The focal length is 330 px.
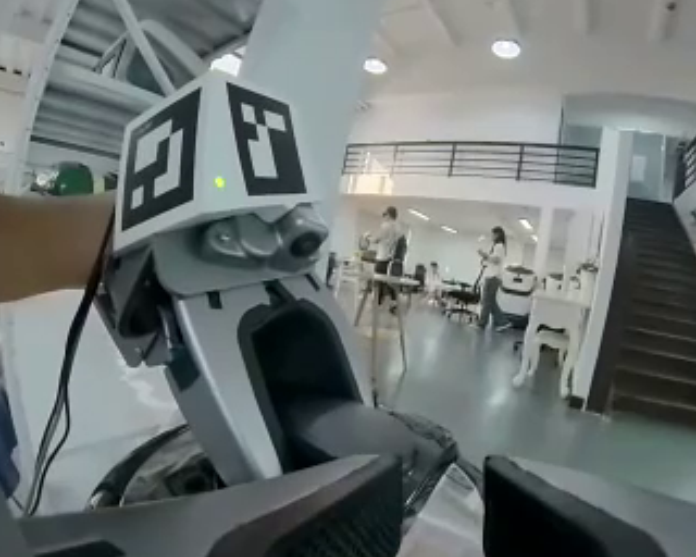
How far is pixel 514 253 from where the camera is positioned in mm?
5717

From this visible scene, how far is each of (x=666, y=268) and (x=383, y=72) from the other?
24.048 ft

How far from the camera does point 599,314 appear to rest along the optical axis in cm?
178.8

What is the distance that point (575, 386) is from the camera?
6.150 feet

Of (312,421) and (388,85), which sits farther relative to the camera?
(388,85)

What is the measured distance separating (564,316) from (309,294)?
2519 mm

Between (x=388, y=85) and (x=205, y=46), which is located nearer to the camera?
(x=205, y=46)

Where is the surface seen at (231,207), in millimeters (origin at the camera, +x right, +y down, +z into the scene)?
(-44, -26, 126)

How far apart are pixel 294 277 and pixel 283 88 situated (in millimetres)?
734

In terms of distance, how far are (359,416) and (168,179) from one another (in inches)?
5.37

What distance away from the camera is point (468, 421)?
1.77 m

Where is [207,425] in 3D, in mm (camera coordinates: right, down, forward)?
(-57, 55, 123)

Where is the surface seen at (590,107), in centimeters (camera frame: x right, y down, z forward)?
(462.9, -360.8, 501.7)

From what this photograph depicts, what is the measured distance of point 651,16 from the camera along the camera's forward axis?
3.35 metres

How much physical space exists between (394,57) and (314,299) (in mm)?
8748

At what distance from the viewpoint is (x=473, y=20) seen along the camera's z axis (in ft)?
17.64

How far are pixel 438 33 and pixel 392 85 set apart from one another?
162.5cm

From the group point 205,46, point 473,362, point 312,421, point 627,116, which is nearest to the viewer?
point 312,421

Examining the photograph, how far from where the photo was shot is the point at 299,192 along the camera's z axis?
167 millimetres

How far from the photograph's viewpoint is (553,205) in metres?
5.13

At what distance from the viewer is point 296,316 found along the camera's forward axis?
0.19m

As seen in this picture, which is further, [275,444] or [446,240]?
[446,240]

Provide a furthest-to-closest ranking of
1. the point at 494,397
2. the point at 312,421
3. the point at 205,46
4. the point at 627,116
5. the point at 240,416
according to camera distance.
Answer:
the point at 627,116 → the point at 494,397 → the point at 205,46 → the point at 312,421 → the point at 240,416
